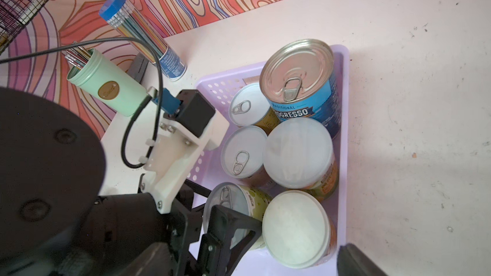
(1) Which one is closer to the lens, the white-topped can at (297, 230) or the wide blue-labelled can at (300, 70), in this image?
Solution: white-topped can
(2) Does a 3.7 centimetres opening suffice to grasp the white-topped can at (297, 230) across its width?
Solution: Nope.
